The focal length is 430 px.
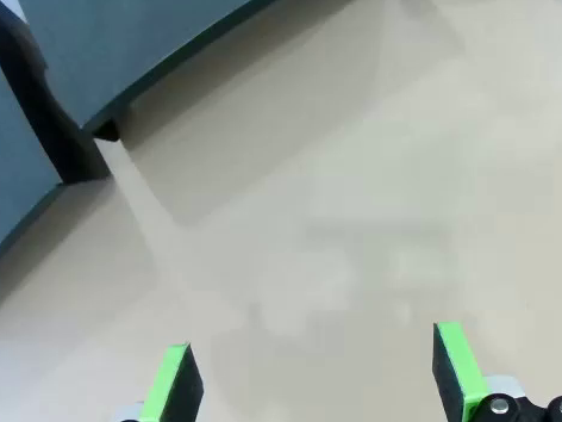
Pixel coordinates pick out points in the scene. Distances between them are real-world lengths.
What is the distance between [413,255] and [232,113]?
142mm

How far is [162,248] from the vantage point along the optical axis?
0.271 m

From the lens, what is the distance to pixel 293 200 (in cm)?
25.6

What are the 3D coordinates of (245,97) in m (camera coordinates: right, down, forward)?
(-0.023, -0.073, 0.271)

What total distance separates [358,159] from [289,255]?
0.229 feet

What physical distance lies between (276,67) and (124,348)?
0.691 ft

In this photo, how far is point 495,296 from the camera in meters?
0.224

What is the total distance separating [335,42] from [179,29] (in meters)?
0.102

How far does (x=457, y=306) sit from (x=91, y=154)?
26.0 cm

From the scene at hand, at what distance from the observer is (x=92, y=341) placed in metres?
0.275

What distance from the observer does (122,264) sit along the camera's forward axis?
0.276m

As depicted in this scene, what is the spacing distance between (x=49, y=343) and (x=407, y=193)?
0.899ft

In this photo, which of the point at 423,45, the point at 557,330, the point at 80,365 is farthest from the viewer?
the point at 80,365

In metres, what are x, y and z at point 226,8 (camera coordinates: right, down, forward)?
(-0.030, -0.106, 0.211)

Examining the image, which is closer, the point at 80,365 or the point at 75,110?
the point at 75,110

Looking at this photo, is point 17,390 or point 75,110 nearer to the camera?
point 75,110

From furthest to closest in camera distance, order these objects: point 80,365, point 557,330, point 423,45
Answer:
1. point 80,365
2. point 423,45
3. point 557,330

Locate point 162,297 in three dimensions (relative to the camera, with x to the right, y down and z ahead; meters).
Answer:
(-0.076, 0.055, 0.267)

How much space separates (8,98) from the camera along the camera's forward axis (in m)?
0.222

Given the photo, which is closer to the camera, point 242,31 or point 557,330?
point 557,330

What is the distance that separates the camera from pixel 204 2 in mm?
211

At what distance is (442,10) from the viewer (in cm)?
25.0

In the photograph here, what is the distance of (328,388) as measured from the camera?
0.238 metres
